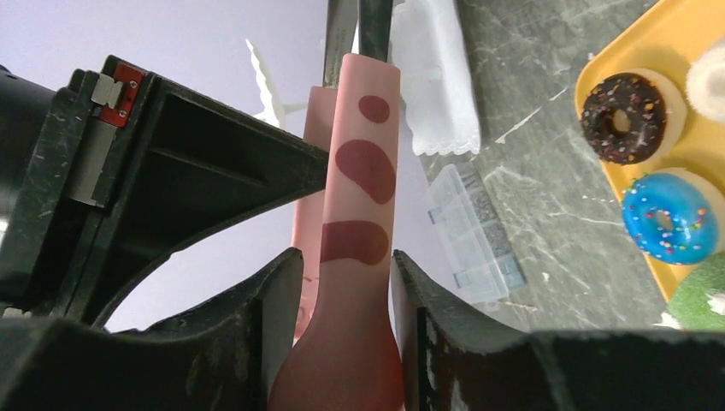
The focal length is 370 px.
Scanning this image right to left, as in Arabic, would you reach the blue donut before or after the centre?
before
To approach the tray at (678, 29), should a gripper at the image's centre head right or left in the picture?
right
